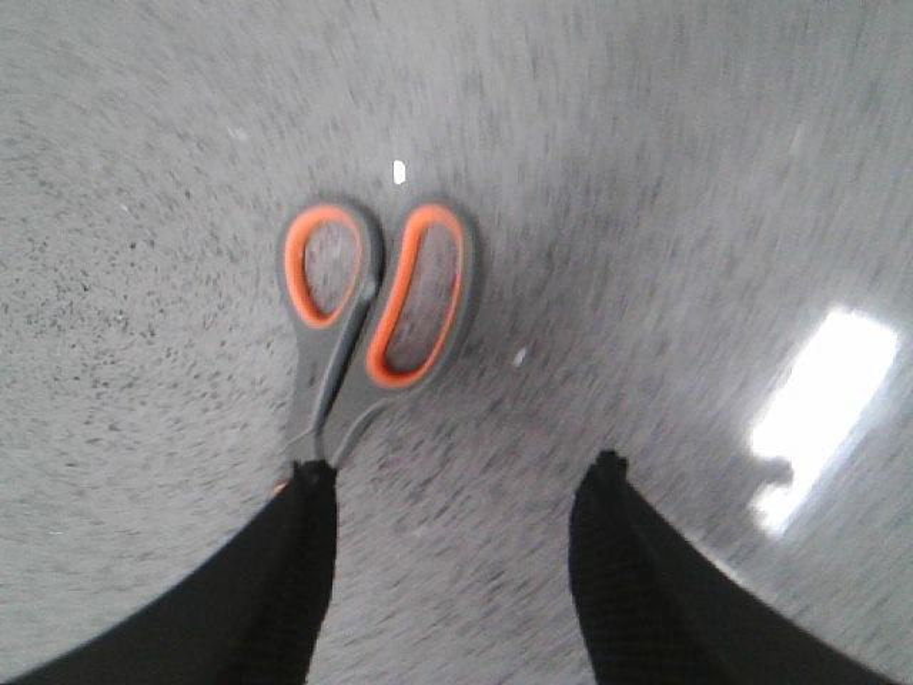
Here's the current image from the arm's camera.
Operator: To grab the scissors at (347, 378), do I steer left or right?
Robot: Left
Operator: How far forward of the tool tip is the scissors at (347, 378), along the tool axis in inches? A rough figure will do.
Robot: Around 5 inches
